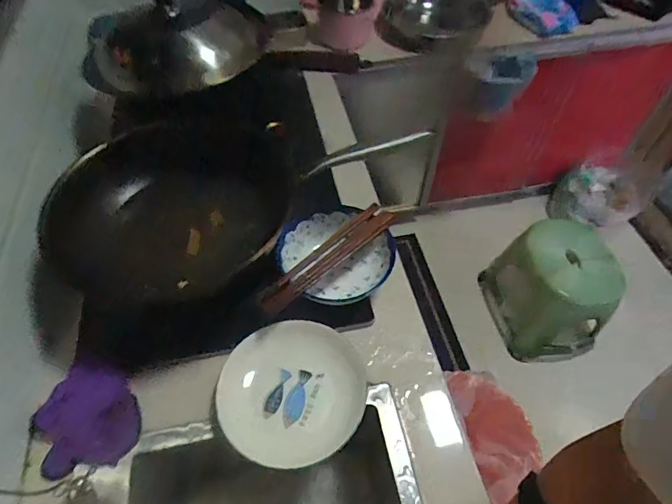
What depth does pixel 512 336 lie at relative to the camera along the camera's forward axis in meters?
1.327

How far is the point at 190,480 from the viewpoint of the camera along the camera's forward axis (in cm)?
65.3

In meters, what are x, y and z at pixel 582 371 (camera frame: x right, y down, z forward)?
(0.952, 0.461, 1.624)

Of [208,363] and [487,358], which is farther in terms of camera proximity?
[487,358]

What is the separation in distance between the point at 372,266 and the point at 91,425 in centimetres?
42.7

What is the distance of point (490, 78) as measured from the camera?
123.2 cm

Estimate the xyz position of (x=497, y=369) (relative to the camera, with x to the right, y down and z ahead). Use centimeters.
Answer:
(64.0, 46.5, 166.9)

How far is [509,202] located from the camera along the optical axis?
1.794 metres

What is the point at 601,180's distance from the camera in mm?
1632

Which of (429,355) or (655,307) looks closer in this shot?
(429,355)

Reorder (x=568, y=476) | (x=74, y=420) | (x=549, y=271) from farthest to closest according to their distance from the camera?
(x=549, y=271) → (x=74, y=420) → (x=568, y=476)

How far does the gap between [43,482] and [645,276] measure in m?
1.813

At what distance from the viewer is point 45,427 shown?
516mm

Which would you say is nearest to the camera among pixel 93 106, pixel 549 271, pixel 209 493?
pixel 209 493

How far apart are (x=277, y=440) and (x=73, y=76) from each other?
713mm

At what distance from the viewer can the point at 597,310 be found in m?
1.241

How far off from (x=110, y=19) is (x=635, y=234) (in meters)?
1.912

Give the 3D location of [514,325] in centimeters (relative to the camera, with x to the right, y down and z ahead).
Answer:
(56.0, 23.0, 132.0)

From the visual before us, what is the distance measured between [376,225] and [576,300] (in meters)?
0.888

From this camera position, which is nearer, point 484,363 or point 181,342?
point 181,342

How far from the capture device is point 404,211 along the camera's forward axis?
5.468ft

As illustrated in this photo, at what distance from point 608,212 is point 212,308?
163.9 centimetres

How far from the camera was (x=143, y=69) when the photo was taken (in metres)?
0.734
